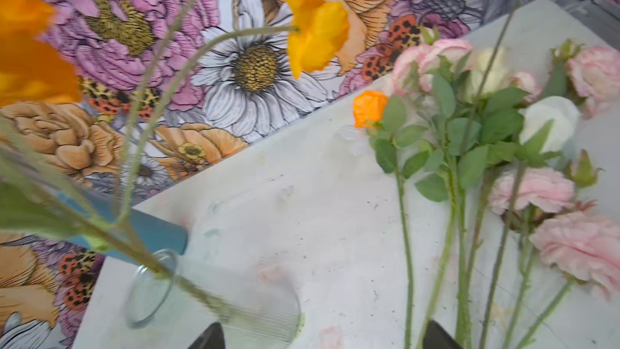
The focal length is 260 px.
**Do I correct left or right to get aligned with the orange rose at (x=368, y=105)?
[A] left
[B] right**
[B] right

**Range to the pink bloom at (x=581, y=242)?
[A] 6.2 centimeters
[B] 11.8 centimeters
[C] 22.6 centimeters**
[C] 22.6 centimeters

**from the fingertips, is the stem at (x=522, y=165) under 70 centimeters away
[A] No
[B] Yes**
[B] Yes

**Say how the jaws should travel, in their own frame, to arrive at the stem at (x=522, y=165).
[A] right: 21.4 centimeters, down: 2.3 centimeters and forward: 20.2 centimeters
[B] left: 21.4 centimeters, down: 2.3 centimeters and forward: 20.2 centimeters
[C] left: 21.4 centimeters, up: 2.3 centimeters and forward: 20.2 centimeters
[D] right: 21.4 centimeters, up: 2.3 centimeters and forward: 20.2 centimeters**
[A] right: 21.4 centimeters, down: 2.3 centimeters and forward: 20.2 centimeters

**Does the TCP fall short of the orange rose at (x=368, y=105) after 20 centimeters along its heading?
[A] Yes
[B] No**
[A] Yes

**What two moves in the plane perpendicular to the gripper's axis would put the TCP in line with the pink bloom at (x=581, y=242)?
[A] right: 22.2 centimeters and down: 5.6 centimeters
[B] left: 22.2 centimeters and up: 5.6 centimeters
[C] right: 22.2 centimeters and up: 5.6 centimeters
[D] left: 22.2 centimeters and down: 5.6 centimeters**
[A] right: 22.2 centimeters and down: 5.6 centimeters

